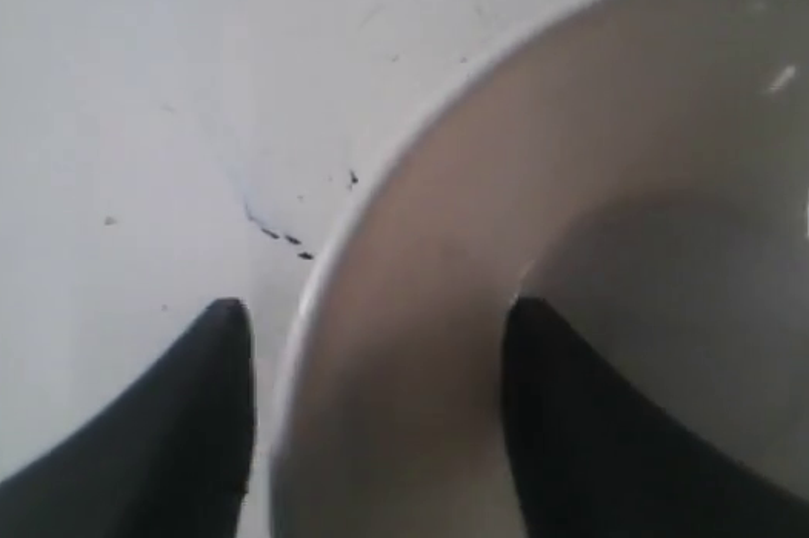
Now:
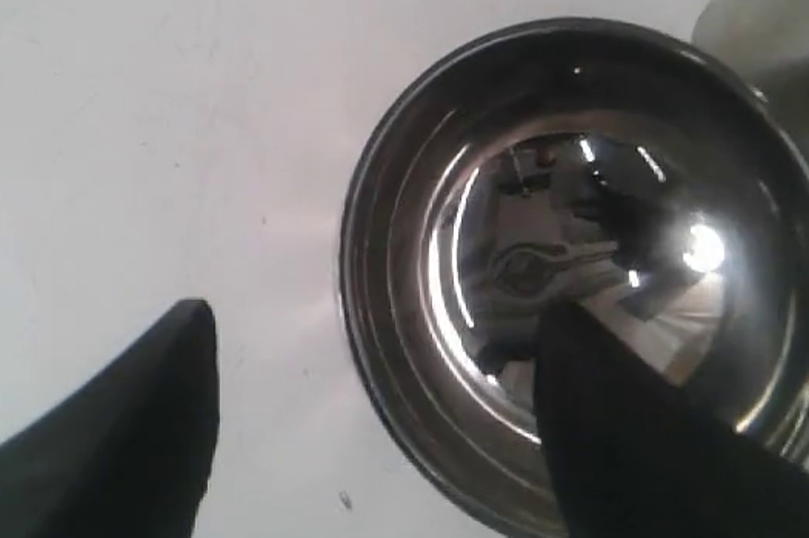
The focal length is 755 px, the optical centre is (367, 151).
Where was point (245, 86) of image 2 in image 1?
out of view
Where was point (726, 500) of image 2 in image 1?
on the gripper
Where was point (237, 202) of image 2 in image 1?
out of view
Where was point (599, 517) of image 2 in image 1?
on the gripper
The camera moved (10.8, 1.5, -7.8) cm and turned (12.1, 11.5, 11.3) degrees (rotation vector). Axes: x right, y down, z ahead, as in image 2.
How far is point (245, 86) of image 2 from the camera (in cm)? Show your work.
In image 1: out of view, so can't triangulate
Estimated depth ≈ 23.2 cm
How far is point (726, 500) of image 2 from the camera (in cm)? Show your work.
In image 1: it moves with the camera, so can't triangulate
Estimated depth ≈ 6.8 cm
